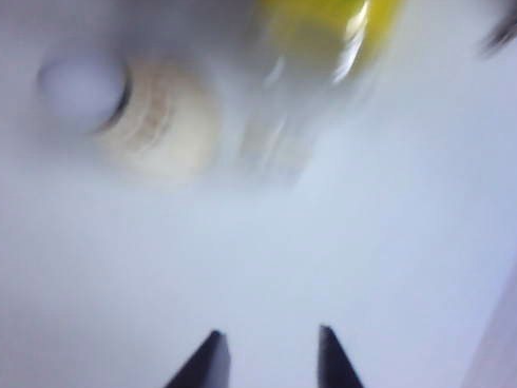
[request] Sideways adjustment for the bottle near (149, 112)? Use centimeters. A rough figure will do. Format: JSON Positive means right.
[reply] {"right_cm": -6}
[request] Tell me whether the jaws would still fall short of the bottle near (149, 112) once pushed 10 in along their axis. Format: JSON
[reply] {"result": false}
